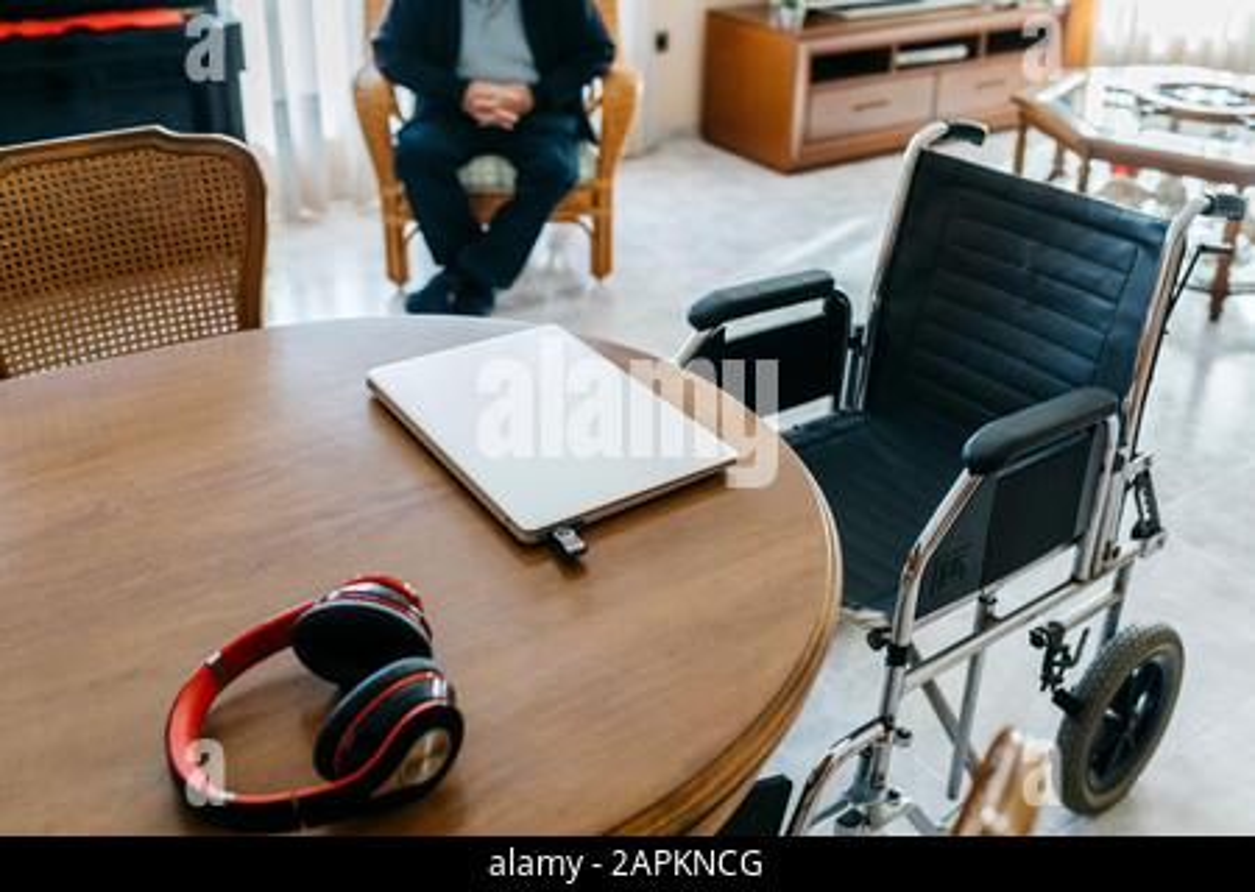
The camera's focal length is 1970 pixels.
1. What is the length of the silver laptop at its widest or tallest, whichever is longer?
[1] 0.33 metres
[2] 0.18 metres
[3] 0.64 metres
[1]
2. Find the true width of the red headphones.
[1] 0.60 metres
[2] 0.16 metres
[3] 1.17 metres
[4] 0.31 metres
[2]
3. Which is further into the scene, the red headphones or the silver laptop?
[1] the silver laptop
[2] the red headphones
[1]
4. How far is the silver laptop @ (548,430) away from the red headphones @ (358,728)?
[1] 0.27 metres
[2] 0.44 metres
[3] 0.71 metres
[2]
